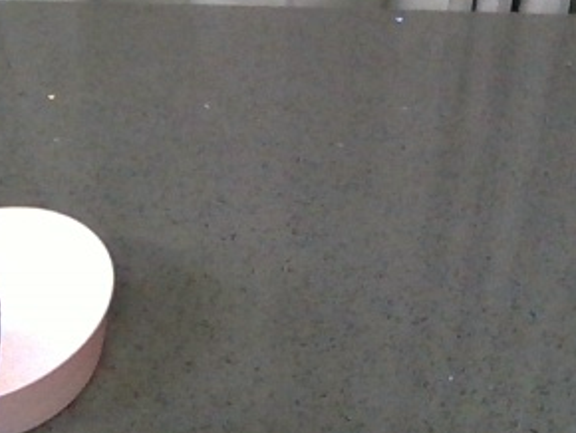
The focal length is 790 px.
Operator: The spot at column 521, row 42 — depth? Give it in metres. Round it. Use a full sentence.
Robot: In this image, the depth of the spot at column 521, row 42 is roughly 0.68 meters.
Operator: From the spot at column 78, row 40, how far is the spot at column 28, row 34? Give it in metres. Round it. Use a full sentence.
Robot: From the spot at column 78, row 40 to the spot at column 28, row 34 it is 0.05 meters.
Operator: Is the spot at column 28, row 34 more distant from the camera than 1.1 meters? Reply YES or NO.
Robot: NO
Operator: Which is farther from the spot the photo was taken from, the spot at column 6, row 42 or the spot at column 376, row 390? Use a full sentence.
Robot: Comparing the spot at column 376, row 390 and the spot at column 6, row 42, the more distant object is the spot at column 6, row 42.
Operator: Now find how far the spot at column 376, row 390 is from the spot at column 6, row 42. Give it in metres. Round it. Use a full sentence.
Robot: The spot at column 6, row 42 and the spot at column 376, row 390 are 0.46 meters apart.
